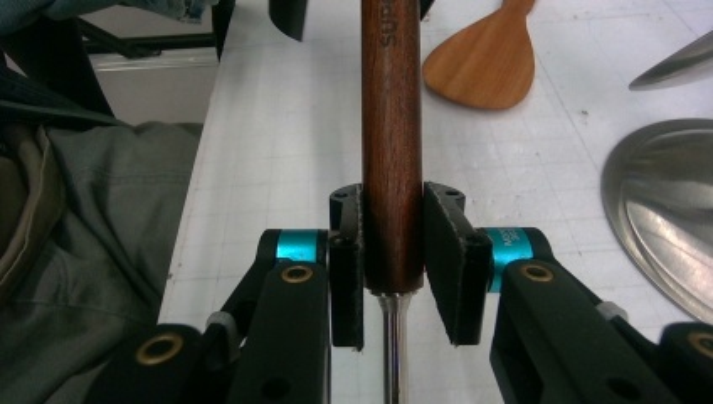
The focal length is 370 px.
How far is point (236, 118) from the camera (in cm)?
25.5
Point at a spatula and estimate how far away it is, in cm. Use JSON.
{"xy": [478, 68], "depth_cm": 26.1}
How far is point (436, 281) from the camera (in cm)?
8.9
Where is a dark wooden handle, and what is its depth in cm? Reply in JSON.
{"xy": [389, 15], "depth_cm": 9.5}
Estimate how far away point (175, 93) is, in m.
1.267
